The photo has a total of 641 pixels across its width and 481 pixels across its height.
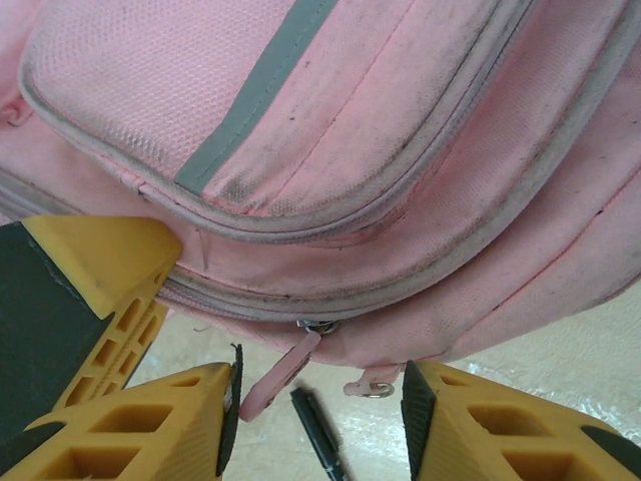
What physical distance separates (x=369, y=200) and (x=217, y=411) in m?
0.064

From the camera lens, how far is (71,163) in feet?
0.456

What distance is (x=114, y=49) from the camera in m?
0.119

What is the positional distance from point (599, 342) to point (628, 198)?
0.099 metres

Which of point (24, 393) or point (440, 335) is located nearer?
point (24, 393)

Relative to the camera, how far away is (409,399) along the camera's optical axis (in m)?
0.091

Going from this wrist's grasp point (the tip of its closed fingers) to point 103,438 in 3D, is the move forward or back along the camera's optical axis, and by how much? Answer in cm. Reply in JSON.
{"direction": "back", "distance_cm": 3.4}

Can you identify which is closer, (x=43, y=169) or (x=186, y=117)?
(x=186, y=117)

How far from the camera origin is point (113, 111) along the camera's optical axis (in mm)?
116

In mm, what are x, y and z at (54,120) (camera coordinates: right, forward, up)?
(-82, 122, 36)

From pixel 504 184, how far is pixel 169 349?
10.21 inches

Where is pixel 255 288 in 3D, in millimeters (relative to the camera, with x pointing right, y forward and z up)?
(-20, 129, -16)

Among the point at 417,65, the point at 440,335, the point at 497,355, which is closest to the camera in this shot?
the point at 417,65

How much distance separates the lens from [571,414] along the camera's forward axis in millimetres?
66

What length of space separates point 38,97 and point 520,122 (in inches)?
5.78

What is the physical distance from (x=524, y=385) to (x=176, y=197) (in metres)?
0.185

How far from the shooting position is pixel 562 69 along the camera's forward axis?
109 millimetres

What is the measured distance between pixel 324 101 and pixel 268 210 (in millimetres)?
34

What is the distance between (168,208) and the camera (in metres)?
0.114

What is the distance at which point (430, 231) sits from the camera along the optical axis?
12.0 cm

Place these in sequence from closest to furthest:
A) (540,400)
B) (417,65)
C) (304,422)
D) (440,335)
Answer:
(540,400), (417,65), (440,335), (304,422)

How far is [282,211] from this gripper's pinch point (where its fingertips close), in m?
0.045

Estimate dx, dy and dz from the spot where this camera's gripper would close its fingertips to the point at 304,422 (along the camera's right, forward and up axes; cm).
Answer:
(-0.9, 14.1, -7.6)

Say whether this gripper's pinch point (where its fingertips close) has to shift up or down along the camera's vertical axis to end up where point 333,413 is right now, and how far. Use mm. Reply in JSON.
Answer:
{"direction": "down", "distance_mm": 72}

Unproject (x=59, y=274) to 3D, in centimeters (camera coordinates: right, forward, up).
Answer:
(-6.6, 9.9, -0.9)

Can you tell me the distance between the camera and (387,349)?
0.135 metres
